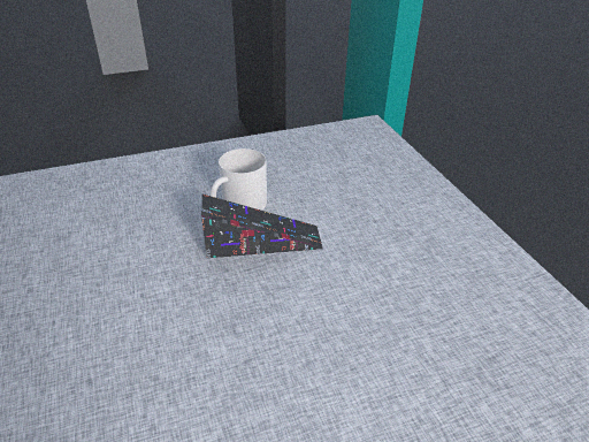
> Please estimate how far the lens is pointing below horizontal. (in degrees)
38 deg.
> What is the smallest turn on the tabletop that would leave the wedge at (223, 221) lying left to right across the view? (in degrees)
8 deg.
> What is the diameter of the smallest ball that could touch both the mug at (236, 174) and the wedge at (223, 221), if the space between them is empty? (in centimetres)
2.9 centimetres.
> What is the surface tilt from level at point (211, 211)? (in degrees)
24 deg.
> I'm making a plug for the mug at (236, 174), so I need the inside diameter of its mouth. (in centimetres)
7.8 centimetres.
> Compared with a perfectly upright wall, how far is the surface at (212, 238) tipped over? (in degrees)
0 deg.
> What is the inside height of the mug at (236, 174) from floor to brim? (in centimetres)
8.3 centimetres.
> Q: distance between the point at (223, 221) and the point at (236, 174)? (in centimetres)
10.6 centimetres.
